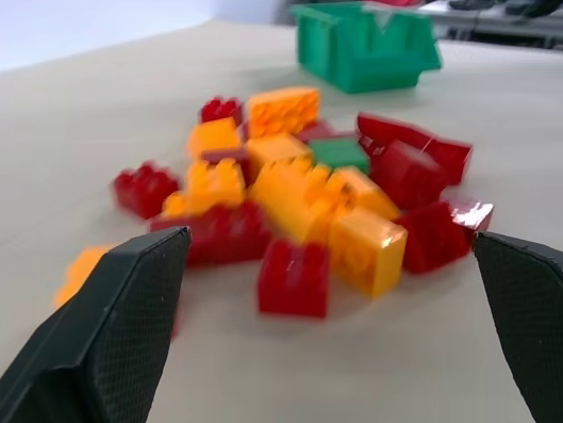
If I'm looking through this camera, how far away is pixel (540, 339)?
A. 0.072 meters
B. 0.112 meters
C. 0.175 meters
A
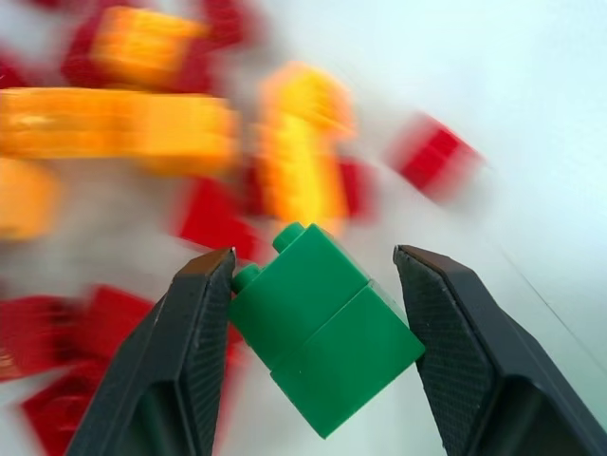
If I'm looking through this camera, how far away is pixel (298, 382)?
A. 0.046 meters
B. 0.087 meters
B
